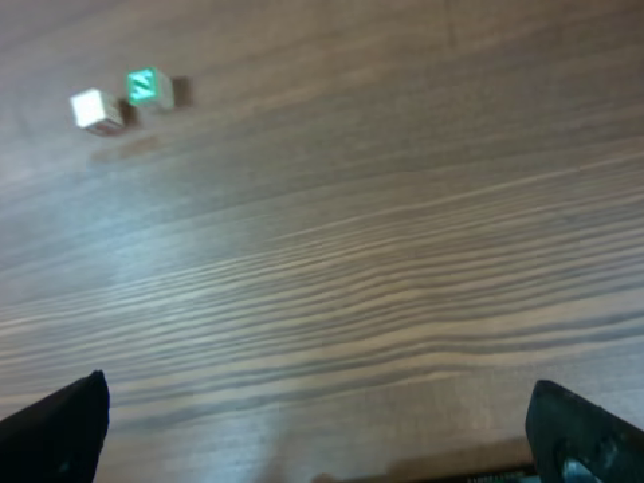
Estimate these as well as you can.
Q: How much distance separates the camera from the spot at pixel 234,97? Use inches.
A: 16.2 inches
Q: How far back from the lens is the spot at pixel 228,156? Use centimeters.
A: 40.9 centimeters
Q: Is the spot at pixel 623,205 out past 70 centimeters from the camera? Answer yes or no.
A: no
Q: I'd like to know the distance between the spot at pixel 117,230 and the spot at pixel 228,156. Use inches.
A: 5.3 inches
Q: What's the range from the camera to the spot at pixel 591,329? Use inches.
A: 13.7 inches
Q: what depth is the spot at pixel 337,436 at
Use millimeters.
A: 380 millimeters
